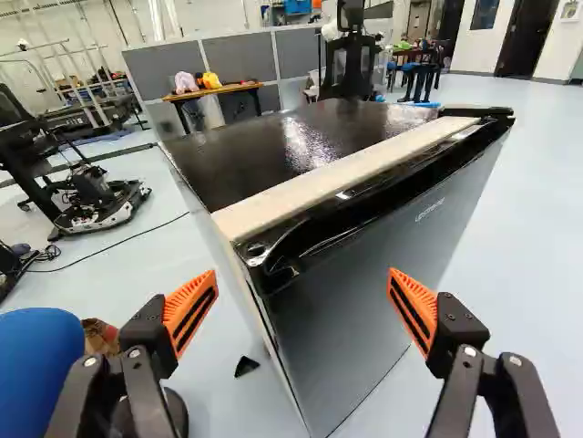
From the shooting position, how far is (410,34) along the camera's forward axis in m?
7.309

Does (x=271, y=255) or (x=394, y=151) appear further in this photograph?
(x=394, y=151)

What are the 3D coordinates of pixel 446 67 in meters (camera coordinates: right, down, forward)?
(4.473, -4.881, 6.523)

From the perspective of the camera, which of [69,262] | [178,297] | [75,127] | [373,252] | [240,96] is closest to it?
[178,297]

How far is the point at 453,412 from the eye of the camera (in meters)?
0.080

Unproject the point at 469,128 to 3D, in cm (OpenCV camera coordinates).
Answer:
(23.7, -13.9, 30.0)

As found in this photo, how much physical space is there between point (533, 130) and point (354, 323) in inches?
138.39

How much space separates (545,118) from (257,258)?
13.932ft

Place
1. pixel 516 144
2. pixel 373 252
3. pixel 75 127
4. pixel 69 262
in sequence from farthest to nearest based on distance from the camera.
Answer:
pixel 75 127, pixel 516 144, pixel 69 262, pixel 373 252

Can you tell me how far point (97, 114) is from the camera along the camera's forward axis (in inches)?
146.92

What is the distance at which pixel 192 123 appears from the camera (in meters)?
2.717

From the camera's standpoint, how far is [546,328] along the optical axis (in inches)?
30.87

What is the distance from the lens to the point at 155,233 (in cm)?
153.8

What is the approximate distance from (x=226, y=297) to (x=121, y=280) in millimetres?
668

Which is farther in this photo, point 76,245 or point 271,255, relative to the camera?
point 76,245

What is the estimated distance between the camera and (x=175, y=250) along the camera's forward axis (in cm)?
136.4

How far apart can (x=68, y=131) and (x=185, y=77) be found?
343.1cm

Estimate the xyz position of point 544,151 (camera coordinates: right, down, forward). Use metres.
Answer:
(2.286, -0.720, 1.965)

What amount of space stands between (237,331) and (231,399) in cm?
23.4

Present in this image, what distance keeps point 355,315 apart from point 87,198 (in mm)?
2117

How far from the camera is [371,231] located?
208mm

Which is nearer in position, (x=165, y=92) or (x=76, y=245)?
(x=76, y=245)

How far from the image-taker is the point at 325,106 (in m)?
0.514
